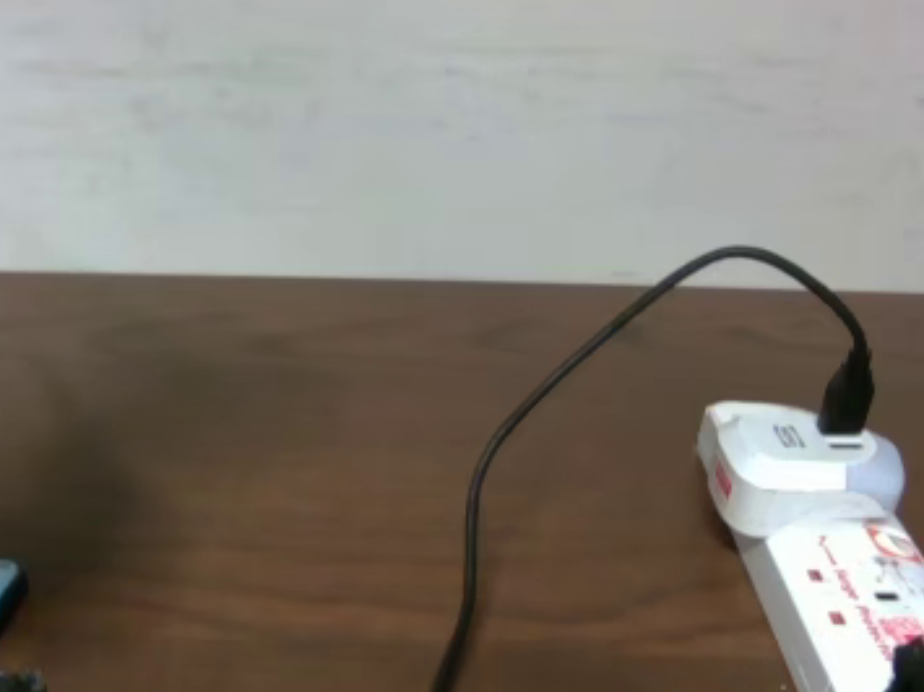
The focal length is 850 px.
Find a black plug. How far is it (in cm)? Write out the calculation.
Pixel: (847, 401)
Edges: (837, 434), (862, 346)
Size in the image = √((862 - 837)² + (434 - 346)²) = 91 px
Physical size ≈ 3.5 cm
Depth = focal length × physical size / size in the image = 850 × 3.5 / 91 = 32.7 cm
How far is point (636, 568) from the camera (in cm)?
35.2
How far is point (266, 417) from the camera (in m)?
0.452
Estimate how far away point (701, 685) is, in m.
0.301
